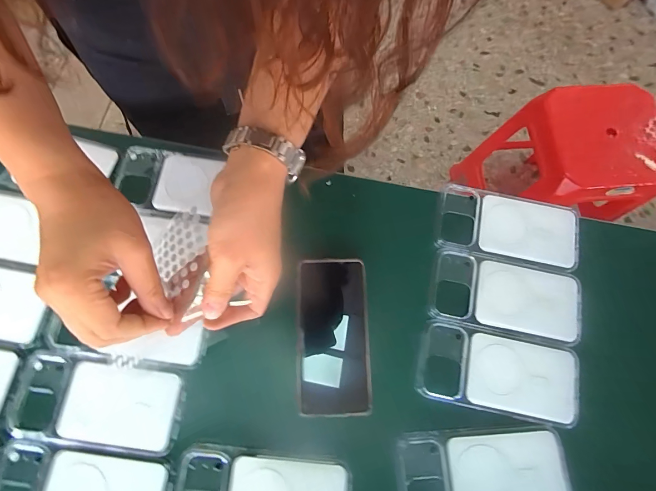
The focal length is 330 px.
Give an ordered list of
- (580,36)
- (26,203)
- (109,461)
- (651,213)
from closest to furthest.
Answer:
(109,461) < (26,203) < (651,213) < (580,36)

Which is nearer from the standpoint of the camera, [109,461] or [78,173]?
[78,173]

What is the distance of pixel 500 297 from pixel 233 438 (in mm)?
314

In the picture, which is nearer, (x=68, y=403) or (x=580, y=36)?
(x=68, y=403)

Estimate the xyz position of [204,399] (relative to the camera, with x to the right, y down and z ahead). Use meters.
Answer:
(-0.125, 0.156, 0.335)

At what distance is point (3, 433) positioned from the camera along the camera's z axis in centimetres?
32.2

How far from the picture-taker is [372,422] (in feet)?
1.133

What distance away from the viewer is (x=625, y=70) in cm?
141.0

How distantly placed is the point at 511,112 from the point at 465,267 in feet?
3.934

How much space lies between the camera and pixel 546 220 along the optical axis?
38.8 centimetres

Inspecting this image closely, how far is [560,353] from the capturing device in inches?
13.95

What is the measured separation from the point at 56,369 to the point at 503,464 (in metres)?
0.460

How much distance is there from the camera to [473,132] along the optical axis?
130.7 centimetres

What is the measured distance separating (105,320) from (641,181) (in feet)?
3.446

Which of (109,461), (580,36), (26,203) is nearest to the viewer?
(109,461)

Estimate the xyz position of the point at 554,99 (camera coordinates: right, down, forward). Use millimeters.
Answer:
(569, -366, 826)

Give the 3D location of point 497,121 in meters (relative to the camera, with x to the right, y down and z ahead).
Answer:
(0.665, -0.487, 1.290)

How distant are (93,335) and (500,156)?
4.708ft

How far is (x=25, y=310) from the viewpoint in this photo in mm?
355

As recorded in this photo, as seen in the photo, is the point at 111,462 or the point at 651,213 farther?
the point at 651,213

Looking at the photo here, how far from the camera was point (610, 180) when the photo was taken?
0.769m

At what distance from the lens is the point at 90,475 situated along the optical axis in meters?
0.313

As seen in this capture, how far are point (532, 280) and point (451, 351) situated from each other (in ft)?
0.414
